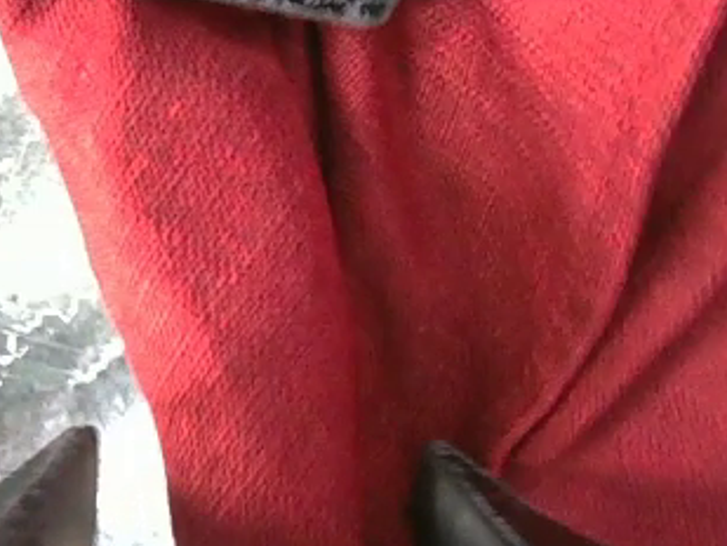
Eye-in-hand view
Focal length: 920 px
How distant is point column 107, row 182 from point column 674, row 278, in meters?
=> roughly 0.073 meters
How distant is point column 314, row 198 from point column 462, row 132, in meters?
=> roughly 0.022 meters
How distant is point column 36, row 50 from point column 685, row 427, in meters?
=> roughly 0.100 meters
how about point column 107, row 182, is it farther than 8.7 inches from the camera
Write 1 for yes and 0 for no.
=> 0
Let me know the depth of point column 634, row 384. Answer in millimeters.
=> roughly 127 millimeters
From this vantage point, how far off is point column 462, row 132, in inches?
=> roughly 5.0 inches
